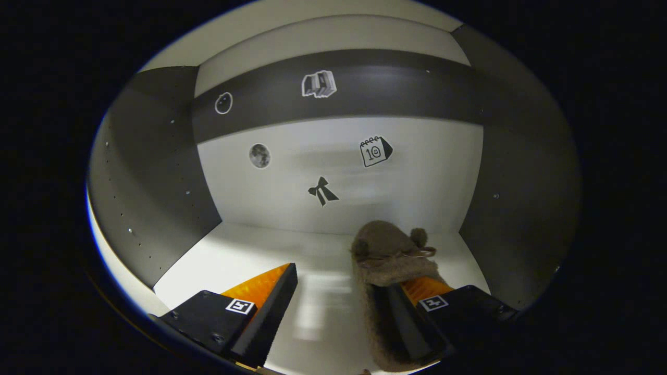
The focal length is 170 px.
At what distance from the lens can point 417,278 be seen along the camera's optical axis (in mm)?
99

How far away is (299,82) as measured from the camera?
17.1cm

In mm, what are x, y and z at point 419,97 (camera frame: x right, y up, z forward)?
(108, 137, 157)

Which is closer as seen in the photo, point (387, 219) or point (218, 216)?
point (387, 219)

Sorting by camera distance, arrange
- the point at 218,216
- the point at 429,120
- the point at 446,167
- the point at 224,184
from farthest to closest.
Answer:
the point at 218,216 > the point at 224,184 > the point at 446,167 > the point at 429,120

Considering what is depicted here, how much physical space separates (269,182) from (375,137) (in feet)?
0.576

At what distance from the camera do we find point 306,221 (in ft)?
0.892

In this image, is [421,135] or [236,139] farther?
[236,139]

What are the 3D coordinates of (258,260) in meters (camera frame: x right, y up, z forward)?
(-0.116, -0.120, 0.217)

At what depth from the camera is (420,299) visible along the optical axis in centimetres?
7.0

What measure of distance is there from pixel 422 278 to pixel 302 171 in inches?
8.10

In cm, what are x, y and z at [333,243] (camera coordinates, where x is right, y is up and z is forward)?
(-0.1, -9.4, 25.4)

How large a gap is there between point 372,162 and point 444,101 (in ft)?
0.473

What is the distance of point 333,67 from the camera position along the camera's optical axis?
0.156m

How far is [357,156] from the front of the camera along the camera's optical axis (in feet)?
0.687

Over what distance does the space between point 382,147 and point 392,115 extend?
4.9 centimetres

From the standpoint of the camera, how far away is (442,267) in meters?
0.173

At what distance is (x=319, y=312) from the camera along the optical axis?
13.6 cm

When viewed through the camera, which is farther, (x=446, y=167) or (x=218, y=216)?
(x=218, y=216)

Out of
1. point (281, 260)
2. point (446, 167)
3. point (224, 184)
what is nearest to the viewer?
point (446, 167)

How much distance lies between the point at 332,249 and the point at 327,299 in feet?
0.314

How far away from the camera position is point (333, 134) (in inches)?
7.88

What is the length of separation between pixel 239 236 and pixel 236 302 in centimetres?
24.6
